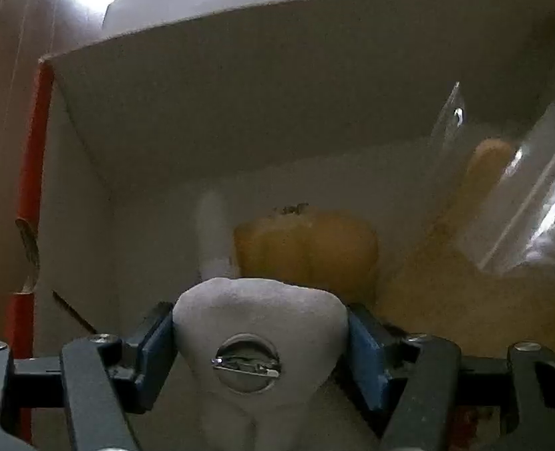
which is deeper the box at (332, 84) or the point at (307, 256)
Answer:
the box at (332, 84)
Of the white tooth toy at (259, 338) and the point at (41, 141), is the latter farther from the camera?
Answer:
yes
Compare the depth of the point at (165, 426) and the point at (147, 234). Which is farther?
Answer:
the point at (147, 234)
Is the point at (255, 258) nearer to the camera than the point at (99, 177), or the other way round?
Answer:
the point at (255, 258)
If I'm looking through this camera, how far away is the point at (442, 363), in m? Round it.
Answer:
roughly 0.09 m
